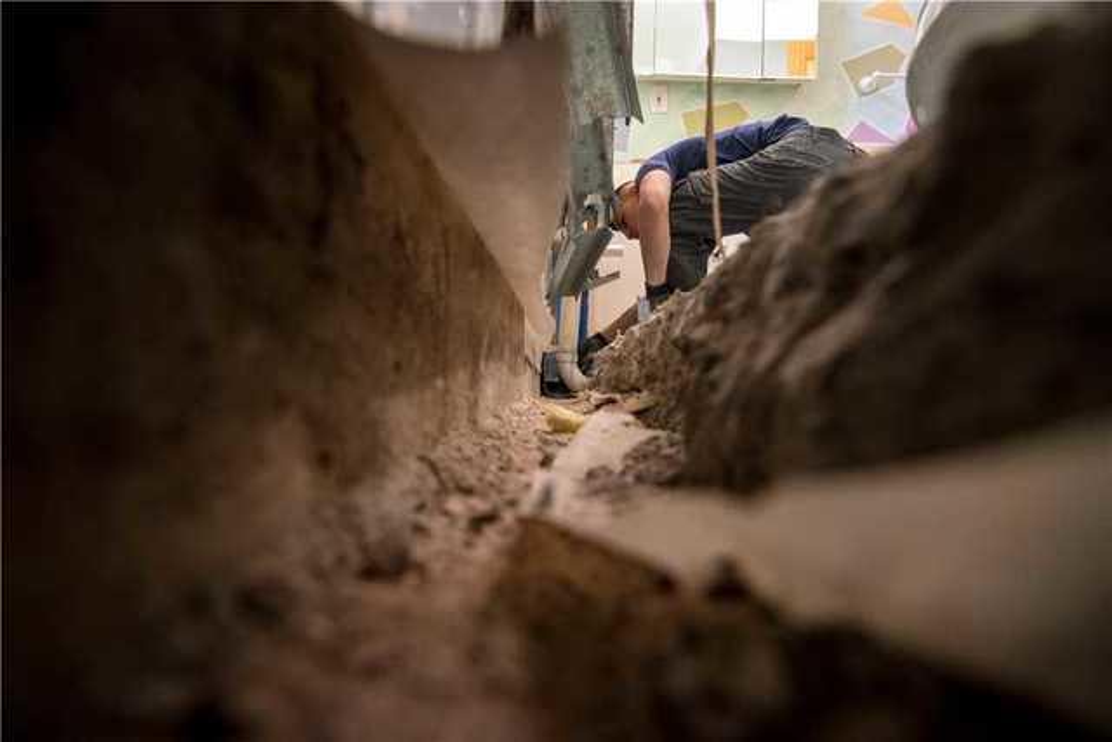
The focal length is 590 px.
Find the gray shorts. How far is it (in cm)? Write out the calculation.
Position in the image: (746, 195)
Edge pixels: (668, 258), (836, 132)
Span in pixels = √((836 - 668)² + (258 - 132)²) = 210 px
Physical span ≈ 70.0 cm
Depth = focal length · physical span / span in pixels = 590 · 70.0 / 210 = 196.7 cm
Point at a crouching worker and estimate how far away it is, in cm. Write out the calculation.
Position in the image: (687, 202)
Edge pixels: (579, 348), (808, 125)
Span in pixels = √((808 - 579)² + (348 - 125)²) = 320 px
Physical span ≈ 114.1 cm
Depth = focal length · physical span / span in pixels = 590 · 114.1 / 320 = 210.4 cm
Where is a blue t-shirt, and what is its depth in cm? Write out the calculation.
Position in the image: (725, 143)
Edge pixels: (638, 172), (805, 120)
Span in pixels = √((805 - 638)² + (172 - 120)²) = 175 px
Physical span ≈ 63.3 cm
Depth = focal length · physical span / span in pixels = 590 · 63.3 / 175 = 213.4 cm
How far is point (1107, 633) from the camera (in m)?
0.517
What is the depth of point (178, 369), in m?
0.581
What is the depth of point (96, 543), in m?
0.553
